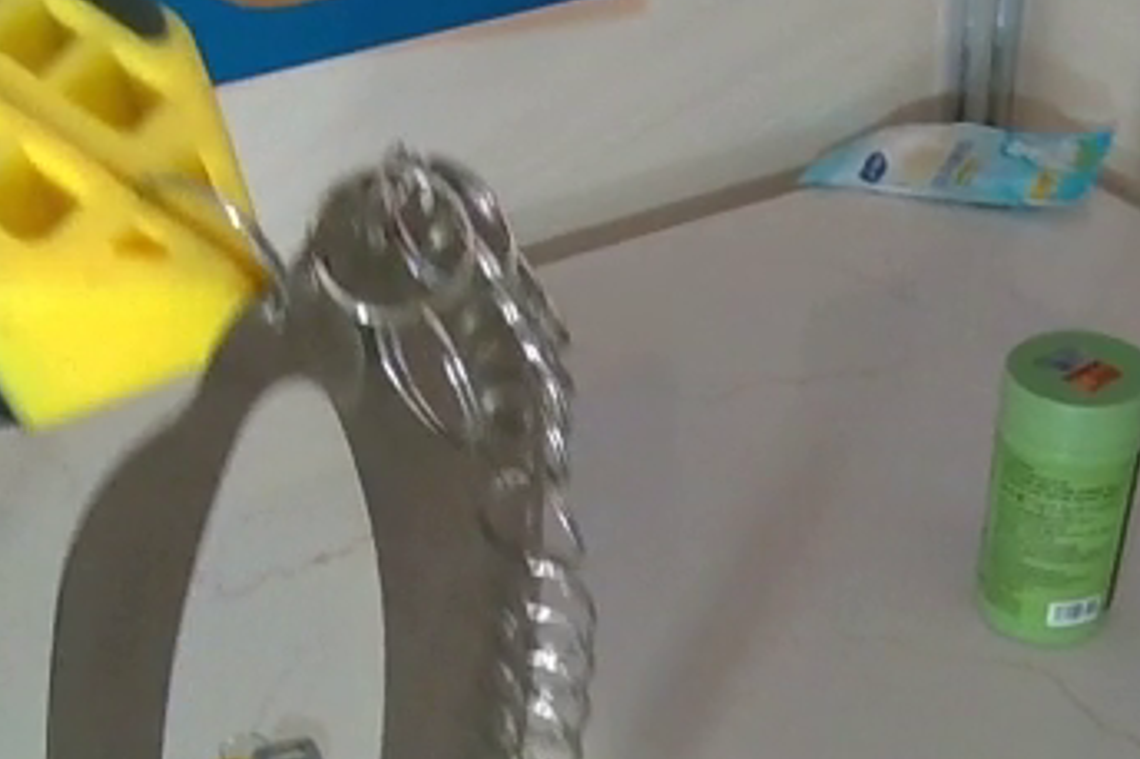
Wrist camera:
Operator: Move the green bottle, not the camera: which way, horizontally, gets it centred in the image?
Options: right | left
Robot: left
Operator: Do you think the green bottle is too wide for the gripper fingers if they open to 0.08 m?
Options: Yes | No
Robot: No
